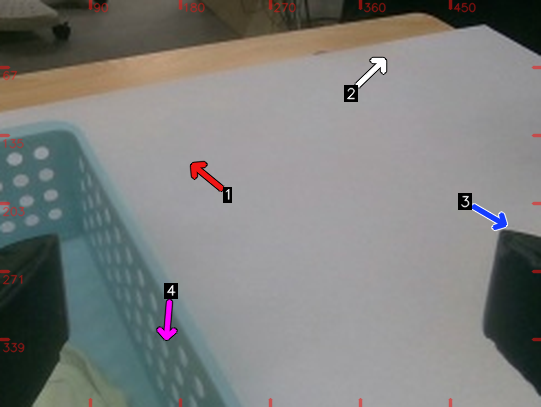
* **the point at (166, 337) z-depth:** 20 cm.
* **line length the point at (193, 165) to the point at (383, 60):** 30 cm.
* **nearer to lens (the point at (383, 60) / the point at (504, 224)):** The point at (504, 224).
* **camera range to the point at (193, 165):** 39 cm.
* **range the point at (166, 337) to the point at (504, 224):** 30 cm.
